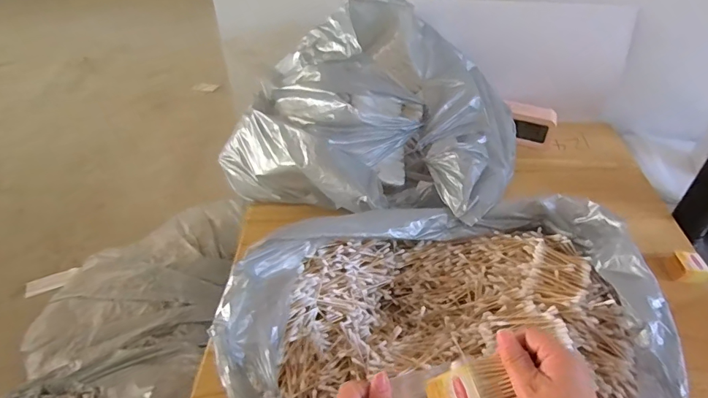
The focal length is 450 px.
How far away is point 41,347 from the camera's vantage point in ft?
3.579

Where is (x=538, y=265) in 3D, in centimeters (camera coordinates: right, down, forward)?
(24.3, 8.8, 57.6)

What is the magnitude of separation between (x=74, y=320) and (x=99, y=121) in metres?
0.992

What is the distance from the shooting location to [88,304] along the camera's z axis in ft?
3.829

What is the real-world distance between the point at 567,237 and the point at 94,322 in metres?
1.065

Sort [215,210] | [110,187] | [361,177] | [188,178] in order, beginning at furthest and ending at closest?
[188,178] → [110,187] → [215,210] → [361,177]

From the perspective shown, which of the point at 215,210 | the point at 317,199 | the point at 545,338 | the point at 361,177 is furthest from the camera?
the point at 215,210

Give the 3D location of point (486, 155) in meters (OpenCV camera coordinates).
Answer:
(0.210, -0.068, 0.692)

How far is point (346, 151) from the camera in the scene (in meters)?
0.686

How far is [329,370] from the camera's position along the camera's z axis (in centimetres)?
53.9

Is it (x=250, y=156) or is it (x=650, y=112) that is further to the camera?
(x=650, y=112)

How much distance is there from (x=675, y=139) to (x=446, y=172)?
2.574ft

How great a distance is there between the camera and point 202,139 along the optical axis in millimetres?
2073

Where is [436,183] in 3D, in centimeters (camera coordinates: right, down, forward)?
(12.4, -2.3, 66.2)

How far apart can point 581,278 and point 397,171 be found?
13.89 inches

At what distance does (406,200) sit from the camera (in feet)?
2.320

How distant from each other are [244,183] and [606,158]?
29.79 inches

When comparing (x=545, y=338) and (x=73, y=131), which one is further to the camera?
(x=73, y=131)

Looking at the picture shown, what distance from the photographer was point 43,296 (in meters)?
1.305

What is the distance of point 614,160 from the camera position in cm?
92.7

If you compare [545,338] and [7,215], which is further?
[7,215]

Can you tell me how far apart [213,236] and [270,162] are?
0.619 meters

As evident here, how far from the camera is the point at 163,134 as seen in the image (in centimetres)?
197.5
